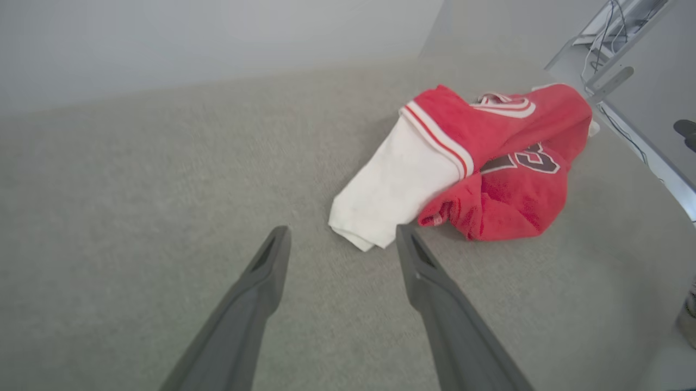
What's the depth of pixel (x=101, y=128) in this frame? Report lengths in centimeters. 24.1 cm.
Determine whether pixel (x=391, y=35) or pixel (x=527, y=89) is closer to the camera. Pixel (x=527, y=89).
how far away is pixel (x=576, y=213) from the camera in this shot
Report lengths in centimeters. 32.1 cm.
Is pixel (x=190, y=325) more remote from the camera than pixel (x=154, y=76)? No.
